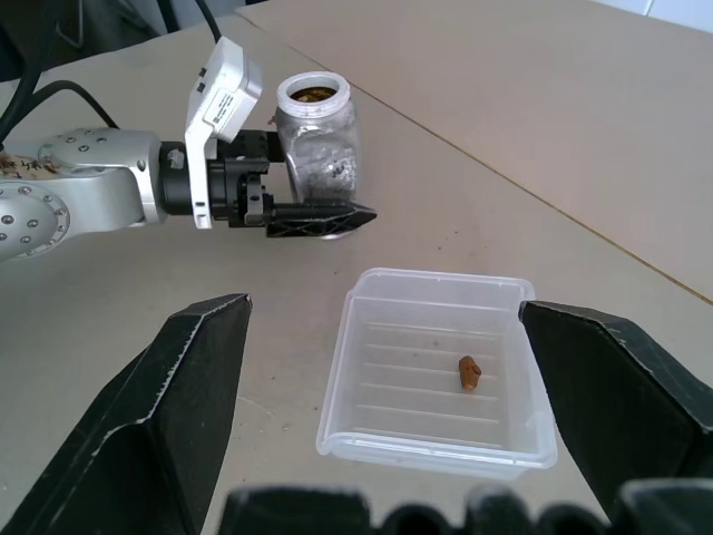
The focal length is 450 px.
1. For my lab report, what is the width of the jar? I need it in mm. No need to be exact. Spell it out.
fifty-one millimetres
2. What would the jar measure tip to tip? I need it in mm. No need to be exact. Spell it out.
eighty-one millimetres
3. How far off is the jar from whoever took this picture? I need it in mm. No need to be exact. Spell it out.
two hundred seventy-five millimetres
